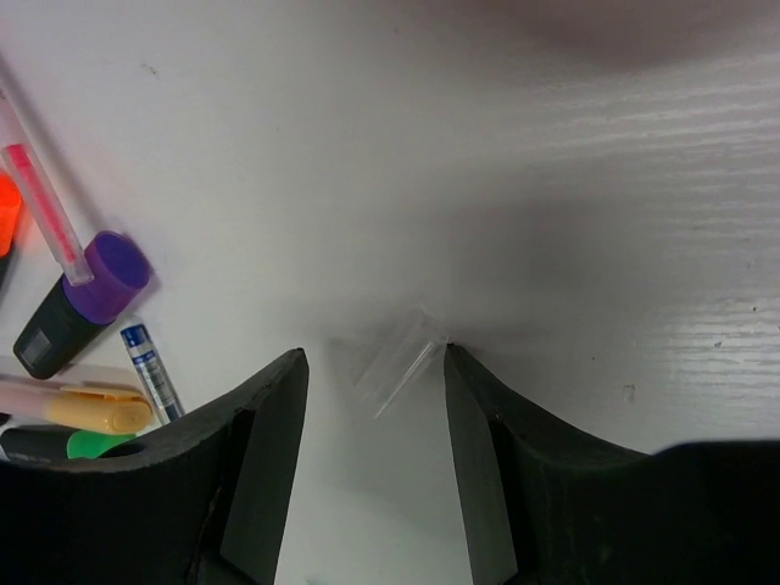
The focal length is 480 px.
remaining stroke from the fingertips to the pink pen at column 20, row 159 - 73 millimetres.
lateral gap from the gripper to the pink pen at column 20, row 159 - 133 millimetres to the left.
